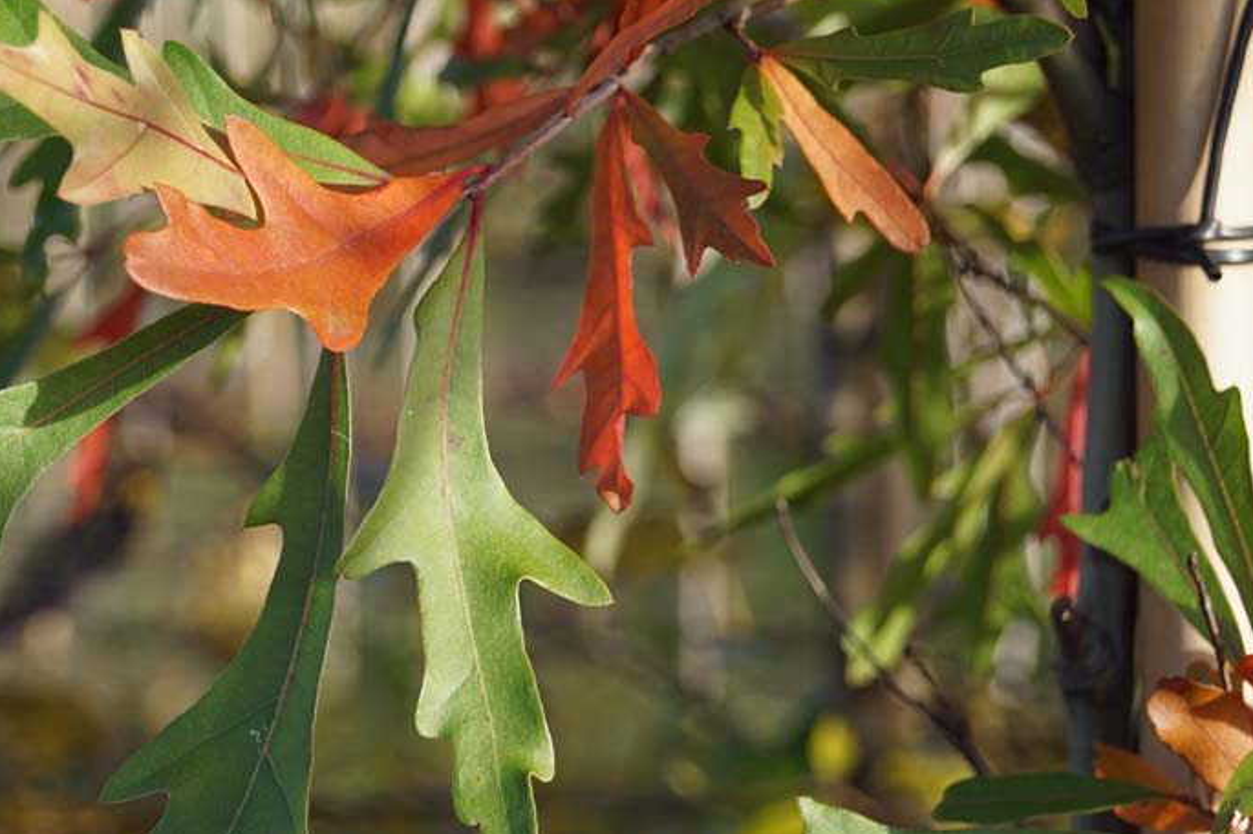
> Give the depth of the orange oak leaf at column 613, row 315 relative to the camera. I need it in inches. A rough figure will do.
20
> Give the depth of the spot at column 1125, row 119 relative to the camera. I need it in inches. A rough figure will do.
22
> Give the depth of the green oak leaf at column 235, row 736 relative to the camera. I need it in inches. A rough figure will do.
20
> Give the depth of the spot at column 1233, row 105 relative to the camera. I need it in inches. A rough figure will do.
21
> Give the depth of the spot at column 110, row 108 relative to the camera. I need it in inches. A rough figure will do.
18
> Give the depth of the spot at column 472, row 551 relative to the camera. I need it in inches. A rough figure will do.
19
